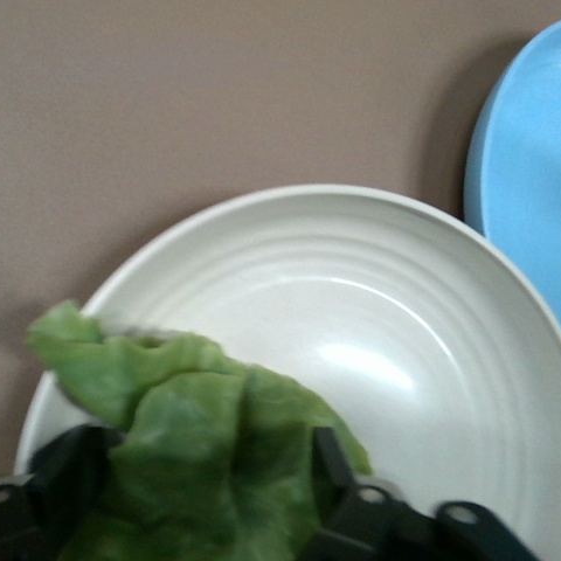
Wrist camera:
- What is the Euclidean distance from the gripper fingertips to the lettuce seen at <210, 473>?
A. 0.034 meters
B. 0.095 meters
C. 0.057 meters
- A
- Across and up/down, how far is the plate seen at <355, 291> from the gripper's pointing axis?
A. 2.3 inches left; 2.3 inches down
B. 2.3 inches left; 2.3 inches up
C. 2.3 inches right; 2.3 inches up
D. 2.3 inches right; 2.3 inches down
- C
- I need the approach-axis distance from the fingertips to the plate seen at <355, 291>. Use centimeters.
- 2.3 centimeters
